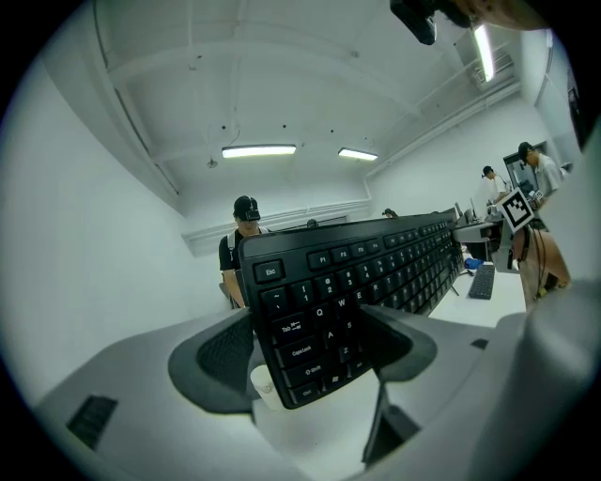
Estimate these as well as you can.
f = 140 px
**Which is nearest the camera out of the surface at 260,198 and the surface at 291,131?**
surface at 291,131

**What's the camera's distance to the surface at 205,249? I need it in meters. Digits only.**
2.87

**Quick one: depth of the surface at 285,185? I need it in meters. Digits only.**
3.49

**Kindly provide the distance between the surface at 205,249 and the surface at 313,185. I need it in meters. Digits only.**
3.18

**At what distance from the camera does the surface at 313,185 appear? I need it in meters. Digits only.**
3.74

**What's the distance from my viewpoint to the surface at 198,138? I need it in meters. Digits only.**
1.79

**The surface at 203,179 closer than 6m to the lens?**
yes

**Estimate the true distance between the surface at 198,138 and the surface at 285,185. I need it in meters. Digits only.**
2.20

